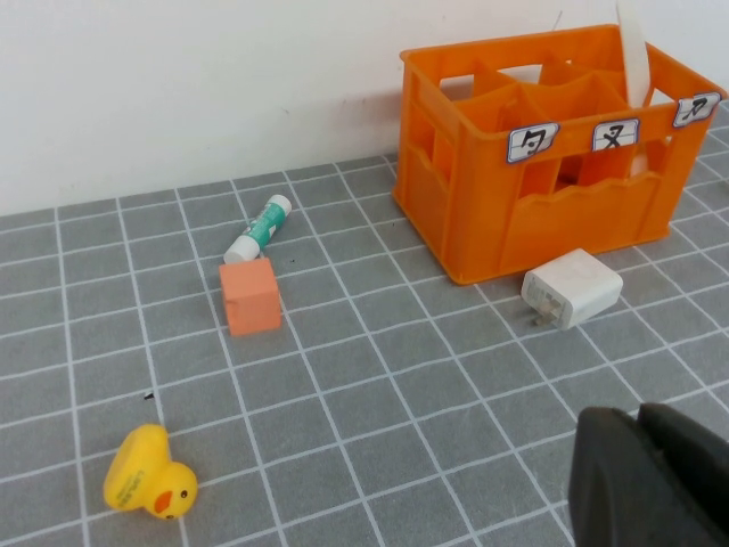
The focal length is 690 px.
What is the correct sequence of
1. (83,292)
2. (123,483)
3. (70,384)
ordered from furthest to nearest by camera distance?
(83,292)
(70,384)
(123,483)

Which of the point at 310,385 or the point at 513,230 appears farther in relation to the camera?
the point at 513,230

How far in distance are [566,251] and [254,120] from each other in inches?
11.40

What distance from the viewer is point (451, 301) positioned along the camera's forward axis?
1.719ft

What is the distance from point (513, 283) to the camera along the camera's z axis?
0.544m

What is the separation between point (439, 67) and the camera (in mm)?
565

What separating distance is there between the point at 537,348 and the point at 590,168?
168mm

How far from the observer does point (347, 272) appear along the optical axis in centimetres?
54.3

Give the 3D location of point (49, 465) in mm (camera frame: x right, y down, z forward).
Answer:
(-181, 107, 403)

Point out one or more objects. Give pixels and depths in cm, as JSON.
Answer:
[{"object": "white plastic knife", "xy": [632, 45], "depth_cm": 53.5}]

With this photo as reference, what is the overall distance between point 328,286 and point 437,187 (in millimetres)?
113

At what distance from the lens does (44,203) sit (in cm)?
58.7

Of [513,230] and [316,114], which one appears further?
[316,114]

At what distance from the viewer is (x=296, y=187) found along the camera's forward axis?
62.7 cm

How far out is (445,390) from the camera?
45.8 centimetres

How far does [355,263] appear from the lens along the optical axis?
552 millimetres

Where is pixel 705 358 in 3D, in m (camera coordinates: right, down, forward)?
(0.245, 0.054, 0.494)

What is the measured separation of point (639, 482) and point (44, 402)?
42.5cm
